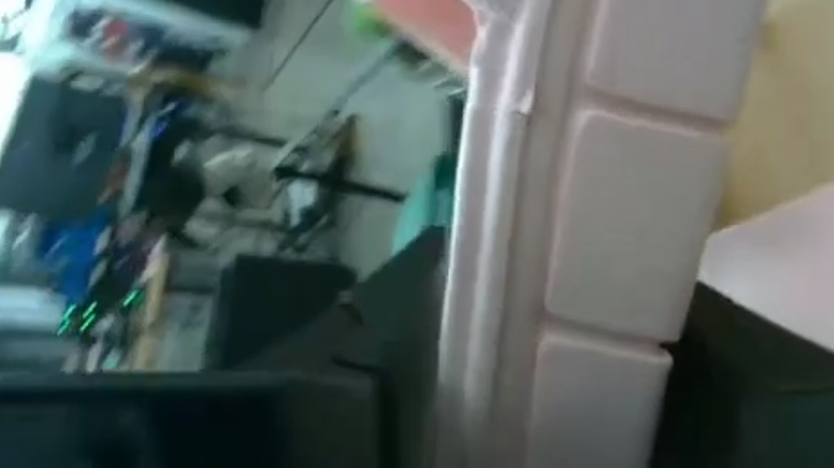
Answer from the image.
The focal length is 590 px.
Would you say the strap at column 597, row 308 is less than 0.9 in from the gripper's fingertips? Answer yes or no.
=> no
